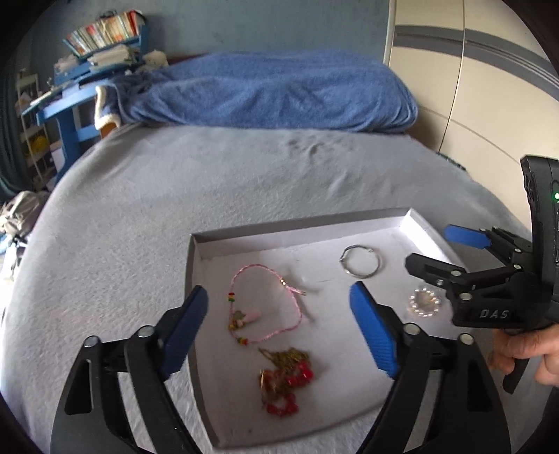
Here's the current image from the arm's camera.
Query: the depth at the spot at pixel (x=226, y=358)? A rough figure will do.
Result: Roughly 15 centimeters.
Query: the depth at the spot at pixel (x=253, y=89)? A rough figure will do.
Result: Roughly 67 centimeters.
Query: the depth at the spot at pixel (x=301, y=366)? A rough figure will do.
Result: Roughly 14 centimeters.
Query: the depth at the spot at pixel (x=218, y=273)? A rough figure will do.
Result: Roughly 21 centimeters.
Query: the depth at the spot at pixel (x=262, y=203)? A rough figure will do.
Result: Roughly 32 centimeters.
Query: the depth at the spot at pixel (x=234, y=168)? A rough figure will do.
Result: Roughly 39 centimeters.
